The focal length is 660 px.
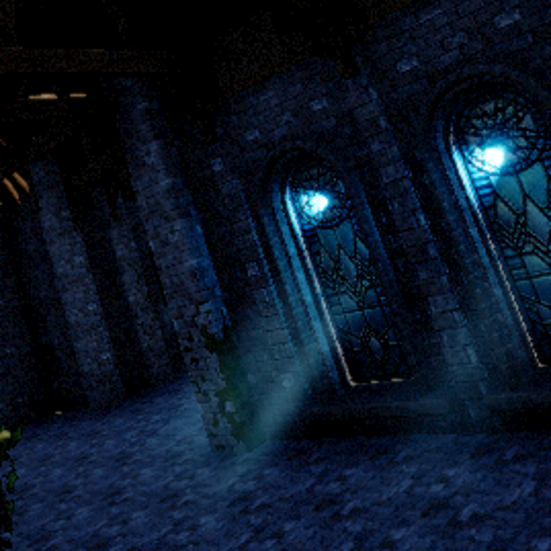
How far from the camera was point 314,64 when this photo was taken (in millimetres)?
10204

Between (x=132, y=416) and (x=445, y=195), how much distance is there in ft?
37.7

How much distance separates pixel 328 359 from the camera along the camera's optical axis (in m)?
11.5

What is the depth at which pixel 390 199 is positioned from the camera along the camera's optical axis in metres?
10.0

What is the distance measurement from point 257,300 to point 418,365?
2953mm

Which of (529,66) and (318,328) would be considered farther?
(318,328)

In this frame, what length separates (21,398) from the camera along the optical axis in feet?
69.7

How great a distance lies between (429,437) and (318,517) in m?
2.41

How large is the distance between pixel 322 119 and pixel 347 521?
5.50 metres

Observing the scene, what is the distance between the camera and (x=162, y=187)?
39.5 ft

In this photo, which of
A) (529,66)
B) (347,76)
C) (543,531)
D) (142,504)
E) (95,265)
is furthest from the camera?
(95,265)

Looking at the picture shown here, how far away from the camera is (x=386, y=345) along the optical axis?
11273 millimetres

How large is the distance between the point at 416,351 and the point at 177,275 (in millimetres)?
4418

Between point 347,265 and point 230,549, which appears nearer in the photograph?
point 230,549

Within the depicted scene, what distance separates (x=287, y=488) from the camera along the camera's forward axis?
404 inches

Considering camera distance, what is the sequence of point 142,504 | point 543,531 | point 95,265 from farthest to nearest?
point 95,265
point 142,504
point 543,531

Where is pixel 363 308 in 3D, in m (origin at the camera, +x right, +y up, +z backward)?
(1.35, -0.42, -11.33)

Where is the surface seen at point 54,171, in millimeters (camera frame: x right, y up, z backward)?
(-6958, 3254, -19691)

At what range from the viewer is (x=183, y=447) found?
543 inches

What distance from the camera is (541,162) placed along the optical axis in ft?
30.2

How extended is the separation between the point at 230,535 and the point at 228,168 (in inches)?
222

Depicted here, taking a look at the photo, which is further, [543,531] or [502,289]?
[502,289]

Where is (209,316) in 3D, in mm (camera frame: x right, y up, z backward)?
(-1228, -653, -12159)
